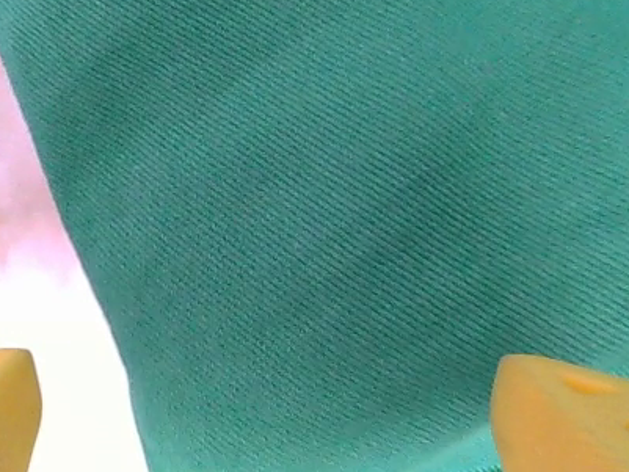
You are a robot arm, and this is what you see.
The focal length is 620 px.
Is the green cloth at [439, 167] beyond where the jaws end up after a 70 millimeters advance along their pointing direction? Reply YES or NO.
NO

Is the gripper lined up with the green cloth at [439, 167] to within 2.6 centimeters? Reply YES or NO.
NO

